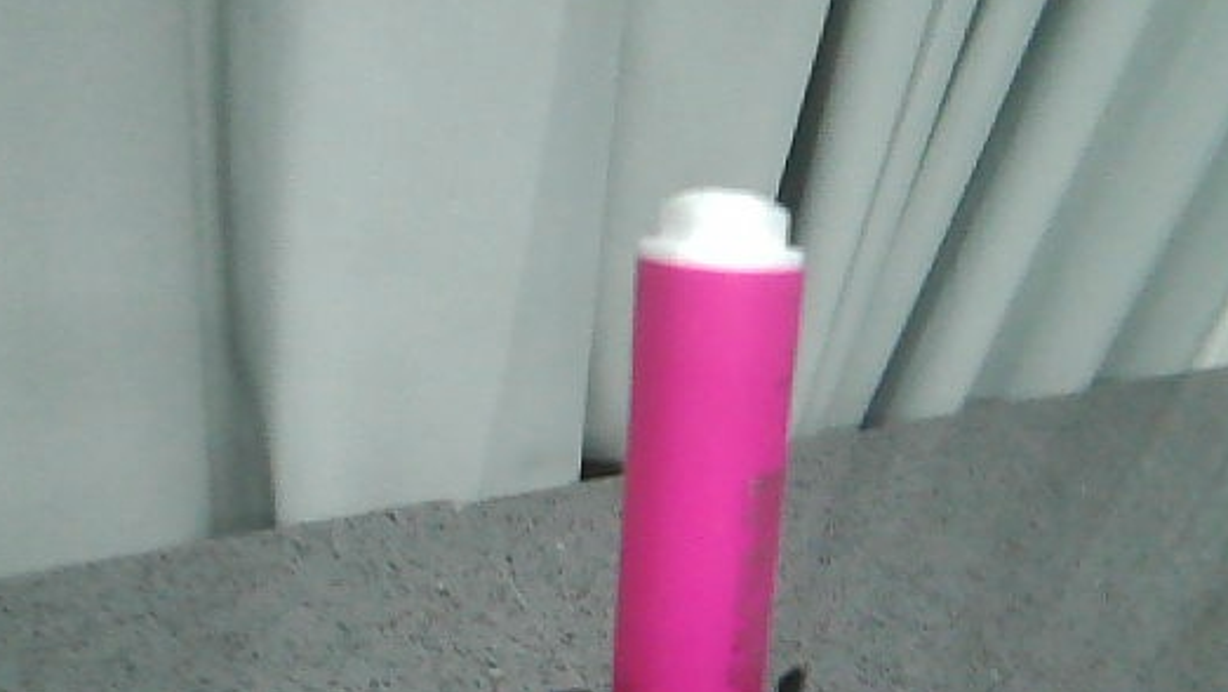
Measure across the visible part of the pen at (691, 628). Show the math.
Actual span ≈ 1.3 cm
Opposite edges: (616, 624), (769, 633)
Span in the image = √((769 − 616)² + (633 − 624)²) = 153 px
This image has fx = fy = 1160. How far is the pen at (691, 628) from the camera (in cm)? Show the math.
Depth = focal length × actual span ÷ span in the image = 1160 × 1.3 ÷ 153 = 9.9 cm
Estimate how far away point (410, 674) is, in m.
0.38
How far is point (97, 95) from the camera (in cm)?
29.9
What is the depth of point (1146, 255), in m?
0.66
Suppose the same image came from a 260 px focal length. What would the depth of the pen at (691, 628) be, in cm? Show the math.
Depth = focal length × actual span ÷ span in the image = 260 × 1.3 ÷ 153 = 2.2 cm
